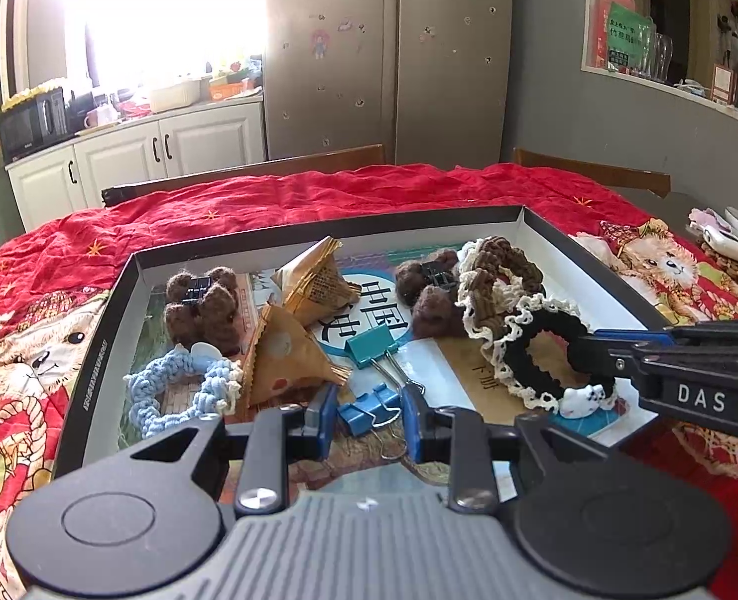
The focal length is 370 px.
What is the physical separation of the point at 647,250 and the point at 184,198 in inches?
21.40

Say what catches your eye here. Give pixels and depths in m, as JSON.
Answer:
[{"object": "paper packets", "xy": [288, 357], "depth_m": 0.159}, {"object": "teal clip", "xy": [373, 342], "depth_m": 0.198}, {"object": "small blue binder clip", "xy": [370, 409], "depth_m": 0.164}, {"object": "little white charm", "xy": [584, 399], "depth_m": 0.150}]

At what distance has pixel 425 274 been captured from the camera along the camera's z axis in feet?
0.711

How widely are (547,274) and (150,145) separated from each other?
162.9 cm

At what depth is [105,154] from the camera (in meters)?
1.239

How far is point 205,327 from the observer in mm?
186

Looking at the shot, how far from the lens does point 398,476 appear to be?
5.64 inches

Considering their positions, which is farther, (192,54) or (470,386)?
(192,54)

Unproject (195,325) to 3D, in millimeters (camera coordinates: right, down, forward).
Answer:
(-93, 13, 184)

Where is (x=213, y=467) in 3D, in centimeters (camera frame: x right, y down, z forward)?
(-3.7, 4.0, 7.6)

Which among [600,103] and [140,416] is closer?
[140,416]

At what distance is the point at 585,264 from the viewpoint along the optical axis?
0.239 m

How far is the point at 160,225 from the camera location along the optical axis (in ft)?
1.100

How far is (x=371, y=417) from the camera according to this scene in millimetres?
161

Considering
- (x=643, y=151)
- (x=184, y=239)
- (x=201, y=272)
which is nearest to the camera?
(x=201, y=272)

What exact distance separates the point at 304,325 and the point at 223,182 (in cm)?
30.3

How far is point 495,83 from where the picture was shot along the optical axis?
1.199 m

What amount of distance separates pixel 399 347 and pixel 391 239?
0.102 m
